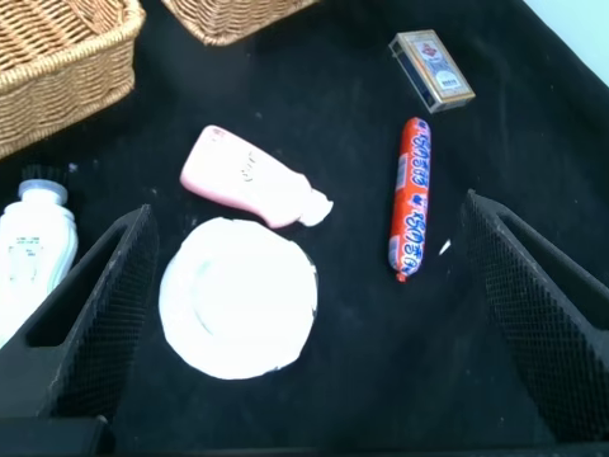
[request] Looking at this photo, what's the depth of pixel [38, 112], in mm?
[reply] 250 mm
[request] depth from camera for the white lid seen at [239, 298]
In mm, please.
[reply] 254 mm
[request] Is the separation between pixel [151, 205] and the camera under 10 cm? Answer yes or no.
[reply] no
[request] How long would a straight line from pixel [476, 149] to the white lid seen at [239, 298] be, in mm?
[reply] 339 mm
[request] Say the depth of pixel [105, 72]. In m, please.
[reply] 0.274 m
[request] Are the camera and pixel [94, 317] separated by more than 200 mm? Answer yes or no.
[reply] no
